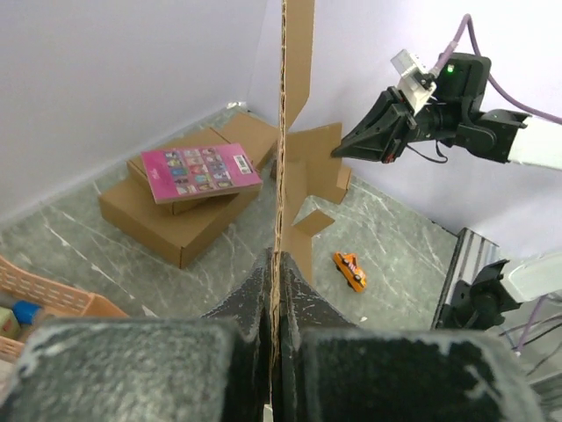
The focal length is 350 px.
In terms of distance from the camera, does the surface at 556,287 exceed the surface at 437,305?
Nope

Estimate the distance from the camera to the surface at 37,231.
0.584 m

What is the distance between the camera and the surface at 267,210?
0.752 m

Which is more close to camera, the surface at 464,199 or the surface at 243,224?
The surface at 243,224

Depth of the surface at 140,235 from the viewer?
0.601 m

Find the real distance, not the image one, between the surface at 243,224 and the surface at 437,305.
0.431 m

